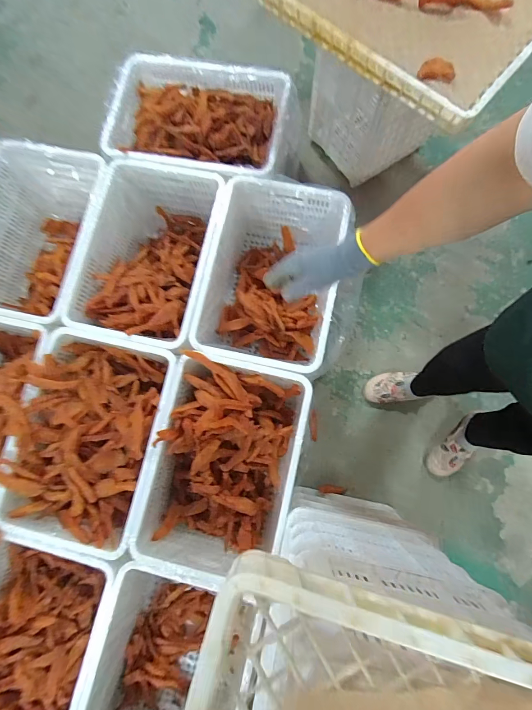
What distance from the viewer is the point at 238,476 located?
3.321ft

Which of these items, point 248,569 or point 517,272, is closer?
point 248,569

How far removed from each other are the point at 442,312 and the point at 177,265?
93.0 cm

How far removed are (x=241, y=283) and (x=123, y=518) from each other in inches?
30.78

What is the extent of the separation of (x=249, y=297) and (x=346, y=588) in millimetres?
865

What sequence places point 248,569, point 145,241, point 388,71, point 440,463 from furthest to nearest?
point 145,241, point 440,463, point 388,71, point 248,569

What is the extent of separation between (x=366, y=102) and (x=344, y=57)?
318 millimetres

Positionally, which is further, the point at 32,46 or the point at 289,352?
the point at 32,46

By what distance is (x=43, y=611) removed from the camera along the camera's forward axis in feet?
2.904

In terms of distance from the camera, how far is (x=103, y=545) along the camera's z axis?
0.842 metres

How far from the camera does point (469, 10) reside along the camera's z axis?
75.7cm

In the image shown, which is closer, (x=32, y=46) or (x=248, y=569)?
(x=248, y=569)

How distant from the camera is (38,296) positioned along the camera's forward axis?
1049mm

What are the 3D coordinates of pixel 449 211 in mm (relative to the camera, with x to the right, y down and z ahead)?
(205, -160, 380)

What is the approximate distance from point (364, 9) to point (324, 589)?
108.5cm

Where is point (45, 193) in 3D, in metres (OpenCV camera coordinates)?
(-0.753, -0.551, 1.166)

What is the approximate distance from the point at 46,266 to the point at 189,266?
43.7cm

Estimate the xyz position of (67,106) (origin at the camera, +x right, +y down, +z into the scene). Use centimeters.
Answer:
(-77.0, -96.4, 132.6)

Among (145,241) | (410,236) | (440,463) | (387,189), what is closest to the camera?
(410,236)

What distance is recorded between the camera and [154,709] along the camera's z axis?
0.988m

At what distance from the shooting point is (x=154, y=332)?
101.1 cm

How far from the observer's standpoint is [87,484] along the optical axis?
2.845 ft

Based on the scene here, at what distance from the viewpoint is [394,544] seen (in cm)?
73.4
